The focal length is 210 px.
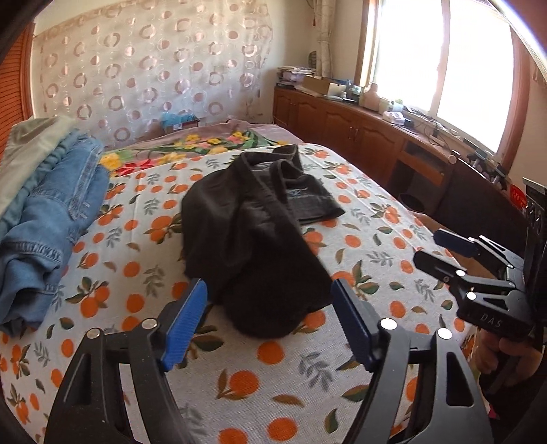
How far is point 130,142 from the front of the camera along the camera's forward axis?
5.035ft

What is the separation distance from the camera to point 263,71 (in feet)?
5.566

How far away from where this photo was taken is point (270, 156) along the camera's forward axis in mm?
279

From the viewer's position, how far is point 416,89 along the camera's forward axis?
1105 millimetres

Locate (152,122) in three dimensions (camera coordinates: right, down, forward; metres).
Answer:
(-1.074, -0.979, 1.540)

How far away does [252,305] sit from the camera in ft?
0.508

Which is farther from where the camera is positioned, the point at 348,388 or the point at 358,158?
the point at 358,158

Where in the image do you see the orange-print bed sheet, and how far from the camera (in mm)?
(274, 376), 135 mm

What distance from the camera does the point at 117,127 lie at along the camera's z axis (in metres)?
1.370

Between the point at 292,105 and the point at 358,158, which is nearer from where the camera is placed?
the point at 358,158

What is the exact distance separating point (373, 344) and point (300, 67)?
229.3 cm

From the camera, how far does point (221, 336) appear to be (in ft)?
0.510

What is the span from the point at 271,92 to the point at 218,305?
2.298m

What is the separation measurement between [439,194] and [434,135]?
873mm

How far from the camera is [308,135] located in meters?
1.757

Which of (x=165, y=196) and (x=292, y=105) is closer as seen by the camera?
(x=165, y=196)

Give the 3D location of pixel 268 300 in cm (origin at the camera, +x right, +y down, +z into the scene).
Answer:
(-0.1, 5.4, 15.5)
